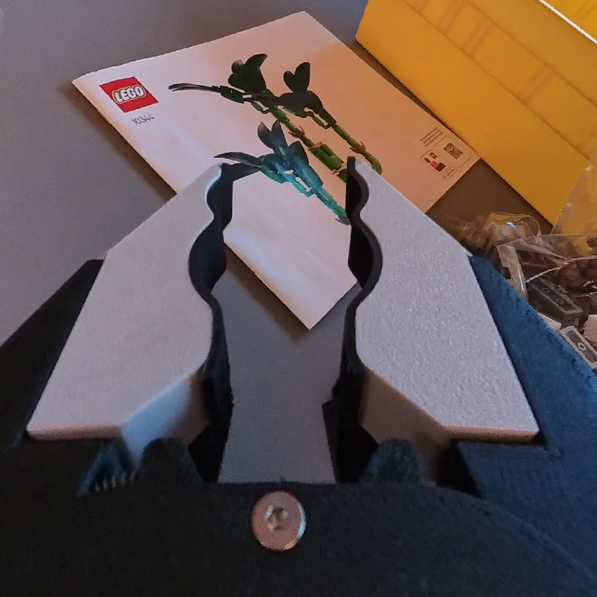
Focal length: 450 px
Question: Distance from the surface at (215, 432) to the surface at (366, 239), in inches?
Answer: The distance is about 4.2 inches.

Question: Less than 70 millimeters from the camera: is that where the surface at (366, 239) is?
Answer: No.

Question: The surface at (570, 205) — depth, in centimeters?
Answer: 19.6 centimeters, roughly.

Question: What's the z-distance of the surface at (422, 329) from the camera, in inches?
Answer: It's about 3.2 inches away.

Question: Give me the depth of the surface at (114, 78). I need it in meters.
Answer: It's roughly 0.227 meters from the lens.

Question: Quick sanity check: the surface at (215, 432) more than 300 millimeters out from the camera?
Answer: No.

